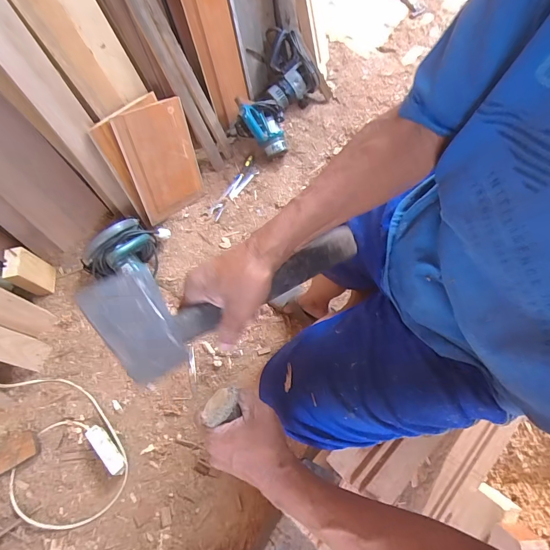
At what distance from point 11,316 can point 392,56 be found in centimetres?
200.9

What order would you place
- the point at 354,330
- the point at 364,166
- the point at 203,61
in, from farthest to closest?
the point at 203,61 > the point at 354,330 > the point at 364,166

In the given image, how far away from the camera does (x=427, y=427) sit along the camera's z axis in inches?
17.93

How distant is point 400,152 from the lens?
0.351 meters

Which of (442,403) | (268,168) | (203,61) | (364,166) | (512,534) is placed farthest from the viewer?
(268,168)

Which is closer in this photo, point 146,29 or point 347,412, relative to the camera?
point 347,412

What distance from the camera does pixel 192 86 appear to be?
1.222 meters

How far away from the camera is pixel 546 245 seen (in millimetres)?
245

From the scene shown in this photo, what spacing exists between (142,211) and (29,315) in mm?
487

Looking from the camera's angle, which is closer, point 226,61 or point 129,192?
point 129,192

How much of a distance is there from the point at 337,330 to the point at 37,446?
1097mm

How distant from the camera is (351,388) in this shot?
453 mm

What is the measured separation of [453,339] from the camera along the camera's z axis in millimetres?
405

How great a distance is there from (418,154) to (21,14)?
101.0 centimetres

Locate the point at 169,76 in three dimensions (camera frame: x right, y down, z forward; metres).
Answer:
(-0.351, -0.659, 1.152)

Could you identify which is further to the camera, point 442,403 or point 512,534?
point 512,534

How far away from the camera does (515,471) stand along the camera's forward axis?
77.4cm

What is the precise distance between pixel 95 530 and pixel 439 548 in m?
1.140

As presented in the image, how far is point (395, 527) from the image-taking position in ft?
1.002

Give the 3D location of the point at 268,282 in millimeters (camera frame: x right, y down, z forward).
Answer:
(-7, 8, 360)

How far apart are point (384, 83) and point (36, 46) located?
1.447m

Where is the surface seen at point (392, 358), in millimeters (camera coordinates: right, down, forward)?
(151, 107, 446)

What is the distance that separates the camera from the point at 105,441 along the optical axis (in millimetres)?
1066
